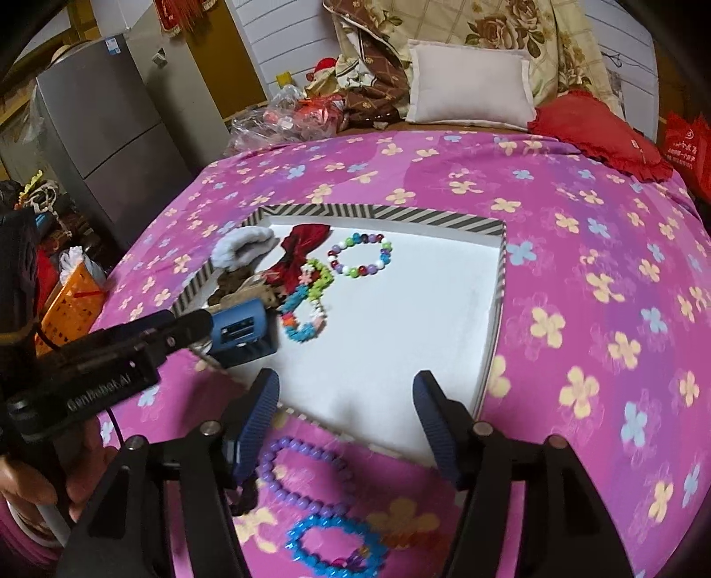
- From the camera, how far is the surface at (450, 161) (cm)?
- 36.1 cm
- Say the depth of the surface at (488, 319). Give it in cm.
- 20.3 cm
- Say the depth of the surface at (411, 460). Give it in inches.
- 6.2 in
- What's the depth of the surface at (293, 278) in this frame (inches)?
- 11.1 in
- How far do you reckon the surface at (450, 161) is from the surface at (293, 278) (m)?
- 0.308 m
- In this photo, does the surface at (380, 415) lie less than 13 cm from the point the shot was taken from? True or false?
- false
